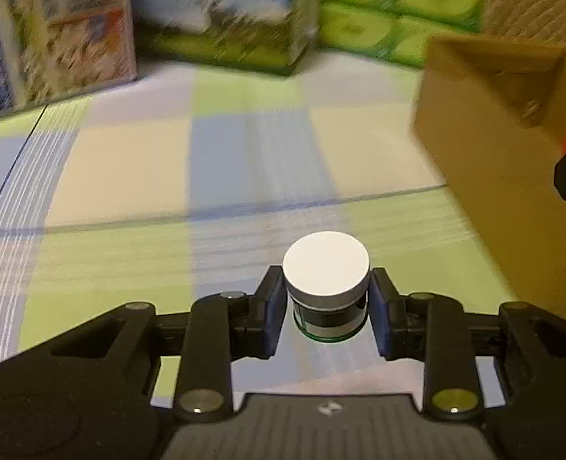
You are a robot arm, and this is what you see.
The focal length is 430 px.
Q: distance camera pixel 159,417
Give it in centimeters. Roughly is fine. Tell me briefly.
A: Looking through the camera, pixel 159,417 is about 6cm away.
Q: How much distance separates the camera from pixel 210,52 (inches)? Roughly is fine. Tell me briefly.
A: The range from the camera to pixel 210,52 is 23in.
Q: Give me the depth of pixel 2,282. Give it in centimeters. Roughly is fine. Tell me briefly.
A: Pixel 2,282 appears at a camera distance of 33cm.
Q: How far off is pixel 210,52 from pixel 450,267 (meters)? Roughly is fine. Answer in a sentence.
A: The actual distance between pixel 450,267 and pixel 210,52 is close to 0.45m.
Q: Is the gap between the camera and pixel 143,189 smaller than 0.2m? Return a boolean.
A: False
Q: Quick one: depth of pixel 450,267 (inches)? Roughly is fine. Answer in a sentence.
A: From where the picture was taken, pixel 450,267 is about 14in away.
